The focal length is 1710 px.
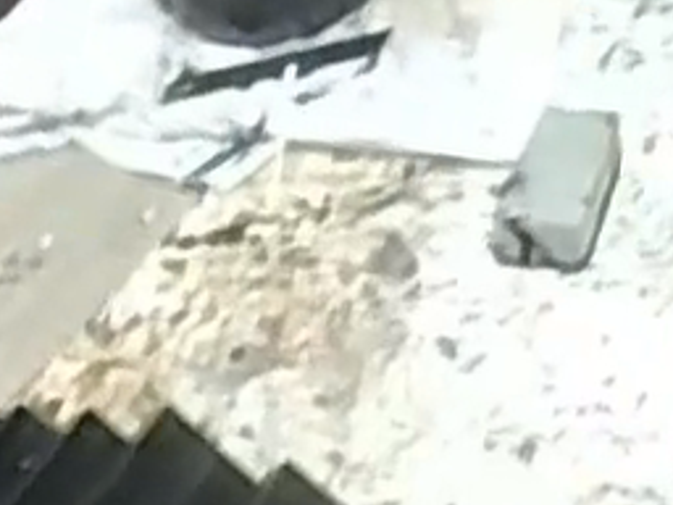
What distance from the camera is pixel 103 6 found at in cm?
82.2

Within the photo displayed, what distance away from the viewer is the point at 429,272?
67.2cm

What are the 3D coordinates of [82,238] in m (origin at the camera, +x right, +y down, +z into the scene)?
(-0.104, -0.005, 0.730)

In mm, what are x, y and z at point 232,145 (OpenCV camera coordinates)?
(-43, -45, 744)

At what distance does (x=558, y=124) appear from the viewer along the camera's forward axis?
69.3cm

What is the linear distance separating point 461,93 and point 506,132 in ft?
0.089

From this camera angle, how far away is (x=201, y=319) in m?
0.673

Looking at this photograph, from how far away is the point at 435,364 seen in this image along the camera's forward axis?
63.6 centimetres

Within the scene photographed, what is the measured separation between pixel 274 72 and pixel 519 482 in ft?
0.822

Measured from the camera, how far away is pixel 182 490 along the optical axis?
1.684 feet

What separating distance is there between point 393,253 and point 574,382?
0.335 feet

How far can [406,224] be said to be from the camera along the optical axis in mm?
694

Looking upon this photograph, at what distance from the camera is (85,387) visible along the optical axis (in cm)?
66.1

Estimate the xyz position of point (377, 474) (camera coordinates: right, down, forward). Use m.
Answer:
(0.014, 0.078, 0.603)

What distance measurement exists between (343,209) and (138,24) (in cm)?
16.0

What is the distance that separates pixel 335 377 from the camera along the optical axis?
25.25 inches
